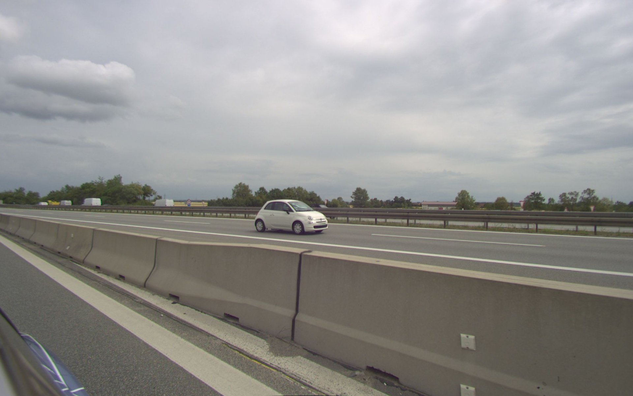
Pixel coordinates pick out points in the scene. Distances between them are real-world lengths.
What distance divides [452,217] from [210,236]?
463 inches

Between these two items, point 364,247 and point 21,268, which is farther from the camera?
point 364,247

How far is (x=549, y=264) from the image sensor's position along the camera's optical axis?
7.33 meters

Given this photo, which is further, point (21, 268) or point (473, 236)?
point (473, 236)

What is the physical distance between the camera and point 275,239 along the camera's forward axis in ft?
41.8

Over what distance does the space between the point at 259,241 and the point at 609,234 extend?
14084mm

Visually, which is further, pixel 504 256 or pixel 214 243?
pixel 214 243

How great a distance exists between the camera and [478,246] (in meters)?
10.4

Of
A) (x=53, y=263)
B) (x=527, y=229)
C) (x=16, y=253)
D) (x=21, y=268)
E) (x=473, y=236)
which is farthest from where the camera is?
(x=527, y=229)

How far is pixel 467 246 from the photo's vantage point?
34.1ft

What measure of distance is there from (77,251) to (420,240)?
10.5 metres

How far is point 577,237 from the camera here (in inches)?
490

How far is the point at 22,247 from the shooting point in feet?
36.1

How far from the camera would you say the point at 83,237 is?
840cm

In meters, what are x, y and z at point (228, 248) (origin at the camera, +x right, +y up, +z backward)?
(-2.65, -1.59, -10.44)

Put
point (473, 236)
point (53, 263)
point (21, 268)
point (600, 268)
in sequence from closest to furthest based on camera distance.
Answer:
point (600, 268) → point (21, 268) → point (53, 263) → point (473, 236)

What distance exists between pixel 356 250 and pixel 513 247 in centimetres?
478

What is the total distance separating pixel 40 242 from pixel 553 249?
16.2 metres

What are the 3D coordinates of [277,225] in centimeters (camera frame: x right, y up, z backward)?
(-155, -126, -1481)

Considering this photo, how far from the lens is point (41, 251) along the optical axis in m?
10.1

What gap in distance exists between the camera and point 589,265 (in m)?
7.06

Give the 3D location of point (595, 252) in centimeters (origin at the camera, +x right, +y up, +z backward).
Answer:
(759, -145, -880)

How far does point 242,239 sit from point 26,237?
330 inches
